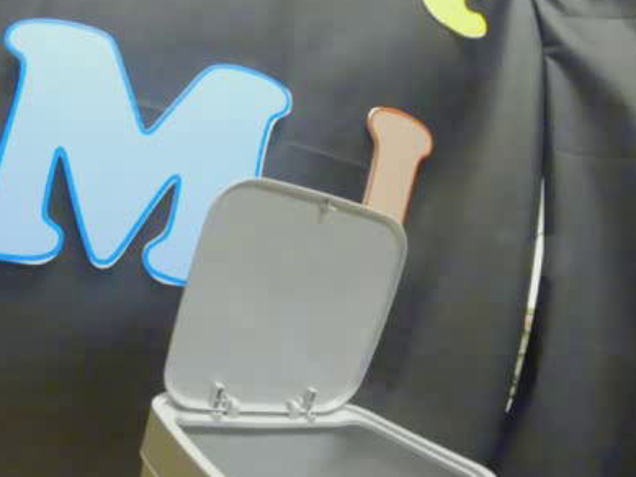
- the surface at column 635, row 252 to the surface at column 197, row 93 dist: 896 mm.
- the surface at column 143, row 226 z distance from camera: 635 mm.
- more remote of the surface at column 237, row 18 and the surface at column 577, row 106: The surface at column 577, row 106.
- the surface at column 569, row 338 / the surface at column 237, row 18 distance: 907 mm.
